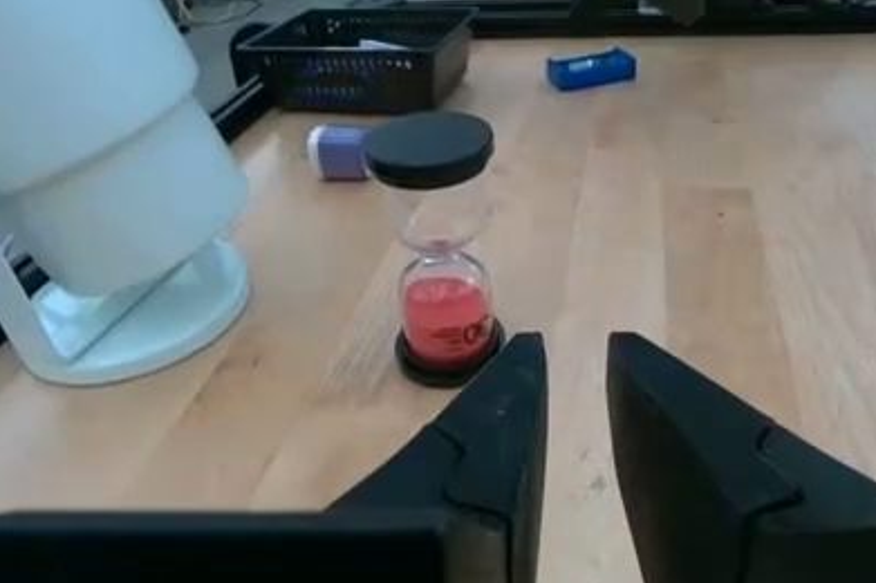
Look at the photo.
need to line the fingers up with the hourglass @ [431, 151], which way, left or right? Reply in plain English.
The hourglass lies to the gripper's left.
Estimate how much forward motion is left before the fingertips come level with the hourglass. Answer in millimetres. Reply in plain English.
The approach-axis offset between the TCP and the hourglass is 139 mm.
